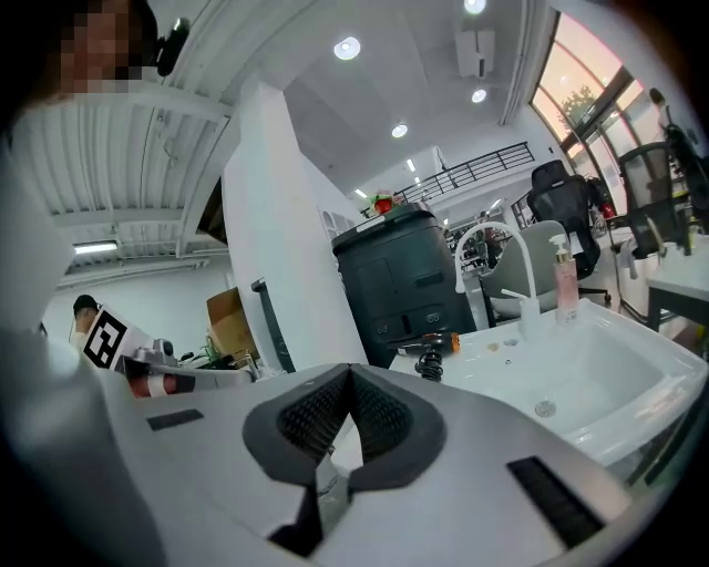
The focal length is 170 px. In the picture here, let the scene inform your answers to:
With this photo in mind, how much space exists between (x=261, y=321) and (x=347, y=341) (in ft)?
3.067

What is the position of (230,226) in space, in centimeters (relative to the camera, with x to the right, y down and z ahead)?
(-117.2, -51.6, 135.4)

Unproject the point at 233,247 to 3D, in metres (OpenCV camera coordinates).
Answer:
(-1.120, -0.306, 1.351)

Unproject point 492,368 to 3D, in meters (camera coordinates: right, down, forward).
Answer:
(0.365, 0.231, 0.335)

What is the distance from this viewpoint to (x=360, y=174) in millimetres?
5487

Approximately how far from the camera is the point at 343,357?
0.660 m

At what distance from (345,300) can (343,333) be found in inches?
5.94

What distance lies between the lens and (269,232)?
2.106 ft

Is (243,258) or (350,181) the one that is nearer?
(243,258)

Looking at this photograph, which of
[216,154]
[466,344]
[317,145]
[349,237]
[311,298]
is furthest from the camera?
[317,145]

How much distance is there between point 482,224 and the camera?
15.45 inches

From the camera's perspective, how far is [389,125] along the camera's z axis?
374.9 centimetres

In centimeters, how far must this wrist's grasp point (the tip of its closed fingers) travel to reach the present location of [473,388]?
40.8

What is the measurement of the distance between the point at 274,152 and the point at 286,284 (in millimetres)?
645

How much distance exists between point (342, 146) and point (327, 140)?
562mm

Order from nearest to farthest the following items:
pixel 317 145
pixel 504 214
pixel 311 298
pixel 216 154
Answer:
pixel 311 298 < pixel 216 154 < pixel 317 145 < pixel 504 214

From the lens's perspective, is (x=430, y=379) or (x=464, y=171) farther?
(x=464, y=171)

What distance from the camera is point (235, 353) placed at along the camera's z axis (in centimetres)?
126.4

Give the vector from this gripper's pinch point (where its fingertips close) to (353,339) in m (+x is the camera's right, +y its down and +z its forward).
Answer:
(0.009, 0.215, 0.627)

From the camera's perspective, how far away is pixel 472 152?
4094 millimetres

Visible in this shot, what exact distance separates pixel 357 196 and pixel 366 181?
2.204 ft

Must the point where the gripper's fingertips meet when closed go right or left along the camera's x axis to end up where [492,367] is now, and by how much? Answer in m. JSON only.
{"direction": "right", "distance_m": 0.375}

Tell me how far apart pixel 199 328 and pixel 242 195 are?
10.254 ft

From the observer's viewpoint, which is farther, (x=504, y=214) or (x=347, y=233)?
(x=504, y=214)

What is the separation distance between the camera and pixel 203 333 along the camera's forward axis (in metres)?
2.703

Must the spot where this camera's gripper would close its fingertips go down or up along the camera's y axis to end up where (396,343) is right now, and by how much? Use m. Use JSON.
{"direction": "down", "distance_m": 0.178}

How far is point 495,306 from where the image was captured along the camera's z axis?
71.1 centimetres
